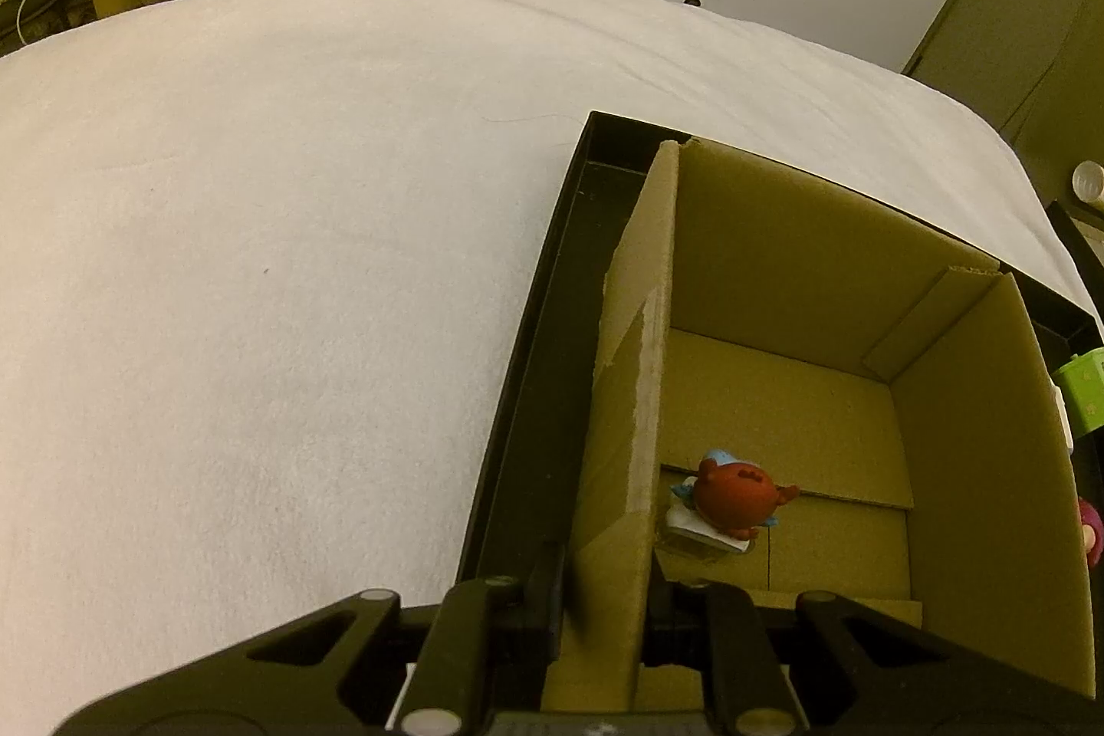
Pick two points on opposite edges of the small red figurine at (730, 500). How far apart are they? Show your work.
Real size ~ 2.5 cm
Edges: (710, 525), (758, 466)
Size in the image = sqrt((758 - 710)**2 + (525 - 466)**2) = 76 px
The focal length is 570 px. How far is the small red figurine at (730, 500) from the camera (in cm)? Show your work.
Distance from the camera = focal length * real size / size in the image = 570 * 2.5 / 76 = 18.8 cm
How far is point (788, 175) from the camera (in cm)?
18.0
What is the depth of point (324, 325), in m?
0.236
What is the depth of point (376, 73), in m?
0.323
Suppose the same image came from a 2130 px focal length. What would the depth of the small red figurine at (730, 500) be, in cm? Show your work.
Distance from the camera = focal length * real size / size in the image = 2130 * 2.5 / 76 = 70.1 cm
